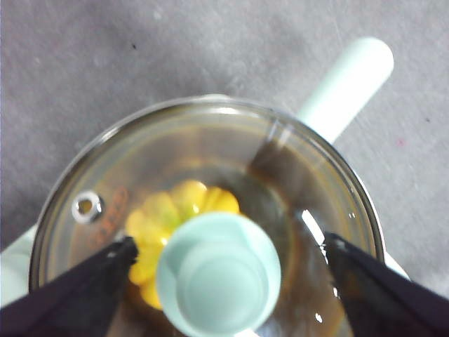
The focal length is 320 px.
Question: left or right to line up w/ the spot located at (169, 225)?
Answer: Left.

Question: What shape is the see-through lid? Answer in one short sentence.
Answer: The lid is round.

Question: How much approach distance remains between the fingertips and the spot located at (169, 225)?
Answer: Approximately 1 inch.

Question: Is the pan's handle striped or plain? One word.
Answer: Plain

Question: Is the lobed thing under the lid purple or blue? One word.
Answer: Yellow

